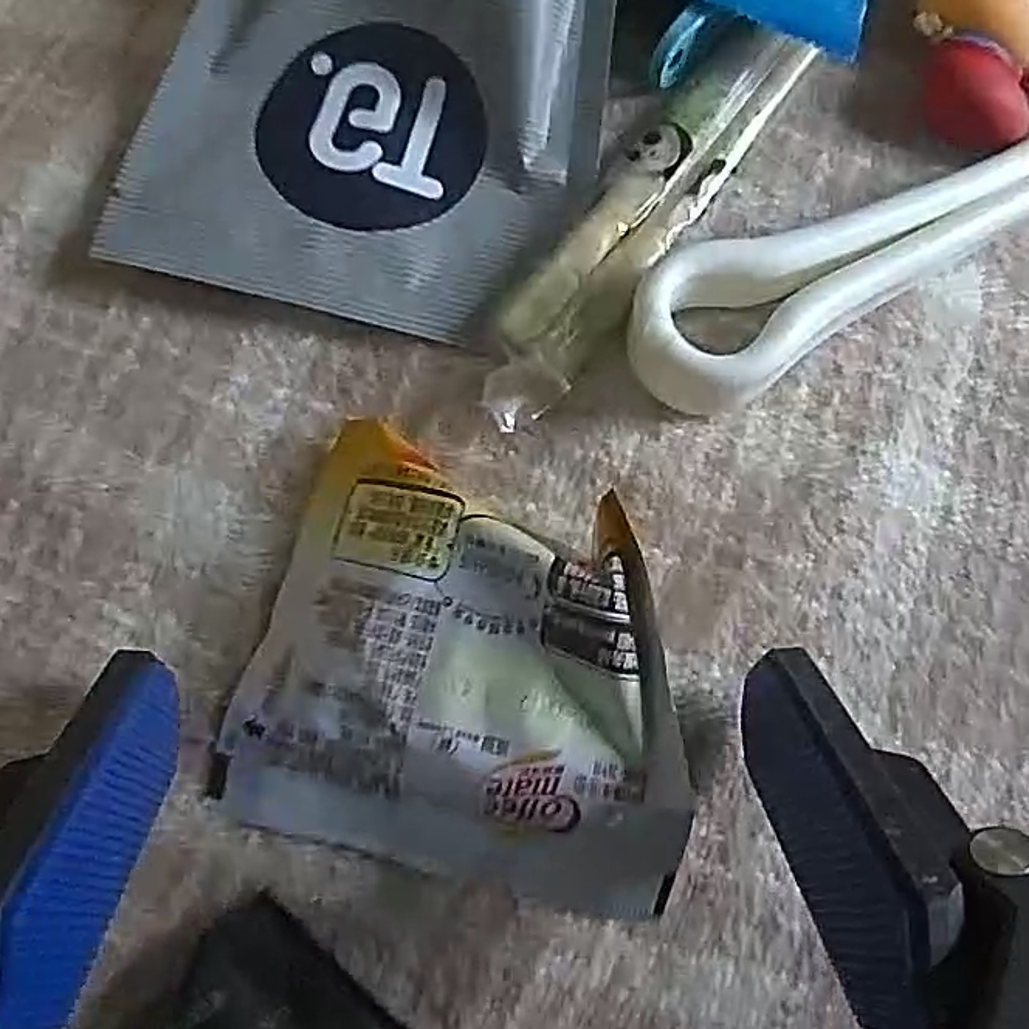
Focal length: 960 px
<question>10 centimeters wide hole, the crumpled creamer sachet seen at (x=464, y=702) pass or not
Yes or no?</question>
<answer>yes</answer>
<question>Say the depth of the crumpled creamer sachet seen at (x=464, y=702).</question>
<answer>The depth is 11.0 centimeters.</answer>
